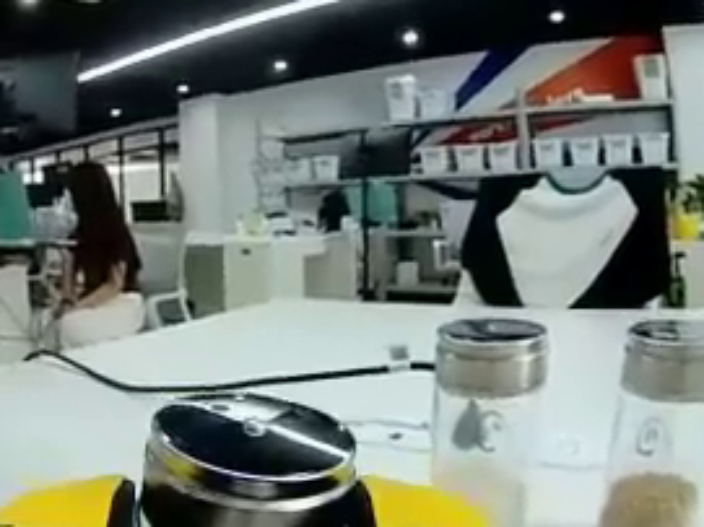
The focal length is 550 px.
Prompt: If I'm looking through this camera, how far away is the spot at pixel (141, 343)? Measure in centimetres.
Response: Approx. 73.1 cm

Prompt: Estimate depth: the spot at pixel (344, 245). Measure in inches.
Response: Approx. 172.1 in

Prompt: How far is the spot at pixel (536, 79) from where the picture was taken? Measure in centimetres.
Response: Approx. 493.2 cm

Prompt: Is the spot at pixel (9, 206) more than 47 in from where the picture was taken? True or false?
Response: True

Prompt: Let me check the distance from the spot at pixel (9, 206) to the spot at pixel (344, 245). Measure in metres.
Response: Approx. 2.964 m

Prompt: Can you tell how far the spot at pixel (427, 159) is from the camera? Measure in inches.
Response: Approx. 207.2 in

